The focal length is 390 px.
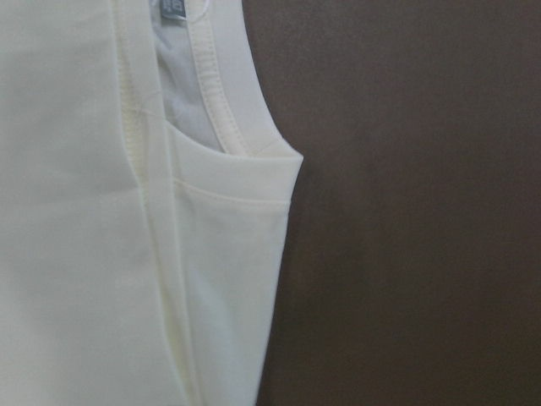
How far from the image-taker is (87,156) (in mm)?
182

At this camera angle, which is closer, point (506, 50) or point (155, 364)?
point (155, 364)

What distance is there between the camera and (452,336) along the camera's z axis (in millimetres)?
189

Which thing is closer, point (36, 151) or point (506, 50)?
point (36, 151)

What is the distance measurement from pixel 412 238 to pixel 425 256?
11 millimetres

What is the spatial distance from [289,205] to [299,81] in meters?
0.06

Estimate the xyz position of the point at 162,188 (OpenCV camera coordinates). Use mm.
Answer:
(-51, -6, 184)

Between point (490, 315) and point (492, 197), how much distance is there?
0.06 meters

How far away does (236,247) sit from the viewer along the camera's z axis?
0.18 m

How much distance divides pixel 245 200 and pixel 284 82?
0.206 feet

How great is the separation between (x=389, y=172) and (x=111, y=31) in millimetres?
152

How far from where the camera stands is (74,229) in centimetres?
17.9

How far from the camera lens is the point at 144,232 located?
182 millimetres

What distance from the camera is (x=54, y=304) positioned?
17.6 cm

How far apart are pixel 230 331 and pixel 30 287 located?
92 millimetres

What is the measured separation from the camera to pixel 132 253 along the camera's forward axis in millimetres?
181

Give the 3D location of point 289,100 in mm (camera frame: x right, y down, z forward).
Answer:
(9, -51, 195)

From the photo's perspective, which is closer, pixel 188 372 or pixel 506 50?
pixel 188 372

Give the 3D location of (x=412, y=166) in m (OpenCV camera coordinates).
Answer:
(0.071, -0.018, 0.197)

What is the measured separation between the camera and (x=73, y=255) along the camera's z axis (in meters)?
0.18

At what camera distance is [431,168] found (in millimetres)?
197
